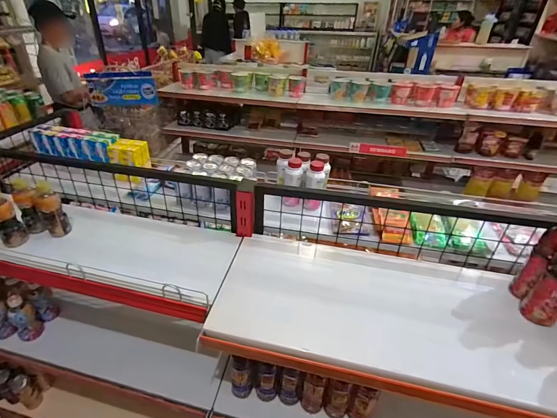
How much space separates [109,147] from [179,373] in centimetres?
86.1

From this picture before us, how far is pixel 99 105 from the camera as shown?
189.7 cm

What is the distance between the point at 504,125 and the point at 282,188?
5.135 feet

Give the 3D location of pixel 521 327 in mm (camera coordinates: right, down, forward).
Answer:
(454, 223, 639)

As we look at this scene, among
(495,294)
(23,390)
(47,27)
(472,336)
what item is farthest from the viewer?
(47,27)

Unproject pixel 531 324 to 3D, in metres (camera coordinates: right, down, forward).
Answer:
(0.474, 0.217, 0.642)

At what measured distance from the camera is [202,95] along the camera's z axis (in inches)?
76.98

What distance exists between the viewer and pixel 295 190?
799mm

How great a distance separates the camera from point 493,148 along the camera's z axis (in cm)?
182.2

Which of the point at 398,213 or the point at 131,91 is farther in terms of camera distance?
the point at 131,91

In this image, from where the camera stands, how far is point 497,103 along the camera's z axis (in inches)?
68.18

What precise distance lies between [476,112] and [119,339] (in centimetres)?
197.2

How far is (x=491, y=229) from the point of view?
87.9 centimetres

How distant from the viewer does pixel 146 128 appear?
1938 mm

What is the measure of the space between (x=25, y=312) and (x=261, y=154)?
5.591ft

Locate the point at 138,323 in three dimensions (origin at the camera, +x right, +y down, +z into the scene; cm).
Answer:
(-48.5, 39.7, 106.0)

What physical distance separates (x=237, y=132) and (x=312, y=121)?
50.3 centimetres

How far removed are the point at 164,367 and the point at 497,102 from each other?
2.001 m

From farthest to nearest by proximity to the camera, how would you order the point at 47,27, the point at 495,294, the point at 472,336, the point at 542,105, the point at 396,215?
the point at 47,27
the point at 542,105
the point at 396,215
the point at 495,294
the point at 472,336

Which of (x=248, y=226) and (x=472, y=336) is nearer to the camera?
(x=472, y=336)

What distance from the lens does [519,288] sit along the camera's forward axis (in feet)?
2.263

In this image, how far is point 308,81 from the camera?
205.9 cm
